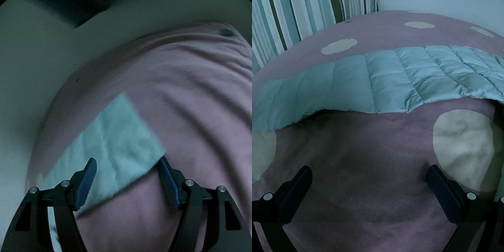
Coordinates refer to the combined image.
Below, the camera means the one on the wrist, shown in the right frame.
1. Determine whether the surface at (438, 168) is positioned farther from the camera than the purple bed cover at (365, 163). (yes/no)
no
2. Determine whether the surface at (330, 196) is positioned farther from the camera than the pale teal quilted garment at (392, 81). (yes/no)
no
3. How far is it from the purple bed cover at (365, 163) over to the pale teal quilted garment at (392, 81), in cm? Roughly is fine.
Close to 10 cm.
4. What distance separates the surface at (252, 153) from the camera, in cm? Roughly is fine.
I'd estimate 13 cm.
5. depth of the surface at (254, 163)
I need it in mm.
The surface at (254, 163) sits about 118 mm away.
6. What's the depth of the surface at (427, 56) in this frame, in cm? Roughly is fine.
Depth: 18 cm.
